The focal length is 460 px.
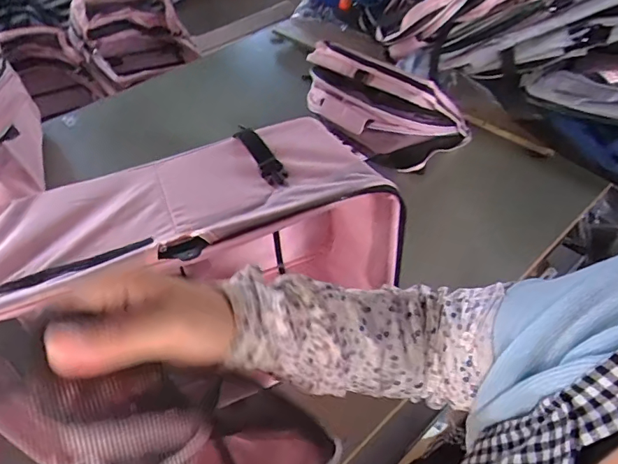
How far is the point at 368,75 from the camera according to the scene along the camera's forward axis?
3.152ft

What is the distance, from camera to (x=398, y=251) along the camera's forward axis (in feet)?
2.090

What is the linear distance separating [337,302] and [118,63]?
1.511m

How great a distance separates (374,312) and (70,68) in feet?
5.560

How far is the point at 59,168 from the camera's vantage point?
3.937 feet

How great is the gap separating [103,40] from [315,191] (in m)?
1.432

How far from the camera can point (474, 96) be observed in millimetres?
1100

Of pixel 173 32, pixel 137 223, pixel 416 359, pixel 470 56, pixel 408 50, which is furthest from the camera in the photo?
pixel 173 32

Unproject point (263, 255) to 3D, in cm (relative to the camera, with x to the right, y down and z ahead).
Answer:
(-8.2, 4.2, 83.2)

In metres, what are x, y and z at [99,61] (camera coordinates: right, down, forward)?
(-0.702, -0.573, 1.541)

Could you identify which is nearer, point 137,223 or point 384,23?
point 137,223

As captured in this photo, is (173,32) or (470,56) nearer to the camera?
(470,56)

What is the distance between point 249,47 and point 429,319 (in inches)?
48.69

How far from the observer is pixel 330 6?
1.373 meters

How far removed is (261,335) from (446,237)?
0.922 meters

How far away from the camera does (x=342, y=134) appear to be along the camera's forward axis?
1.016 meters

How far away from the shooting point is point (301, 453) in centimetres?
53.7

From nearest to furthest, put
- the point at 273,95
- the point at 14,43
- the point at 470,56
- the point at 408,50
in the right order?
the point at 470,56 < the point at 408,50 < the point at 273,95 < the point at 14,43

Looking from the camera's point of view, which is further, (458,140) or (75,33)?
(75,33)

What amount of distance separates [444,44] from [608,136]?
364mm

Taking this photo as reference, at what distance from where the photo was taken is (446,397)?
14.33 inches

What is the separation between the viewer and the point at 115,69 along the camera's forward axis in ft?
4.832

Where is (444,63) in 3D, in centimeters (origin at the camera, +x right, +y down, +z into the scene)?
(28.2, -35.0, 95.7)
